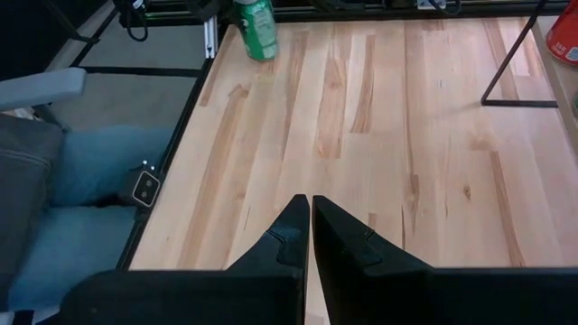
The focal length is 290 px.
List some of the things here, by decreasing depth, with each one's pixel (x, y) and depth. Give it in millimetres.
1. black metal wire stand: [534, 16], 331 mm
2. red can: [562, 41], 282 mm

